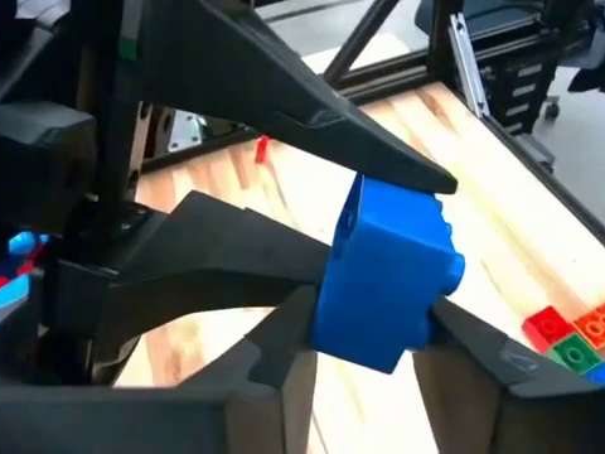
What's the camera's distance to the point at column 513, row 246 in meters?
Answer:
0.46m
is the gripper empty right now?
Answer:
No, it's holding something.
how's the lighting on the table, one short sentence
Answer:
The table is brightly lit, with parts of it looking washed out.
How far off is the point at column 582, row 29 from whoever took this picture in meters?
Answer:
0.68m
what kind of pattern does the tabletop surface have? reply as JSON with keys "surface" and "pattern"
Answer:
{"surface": "tabletop", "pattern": "wood grain"}
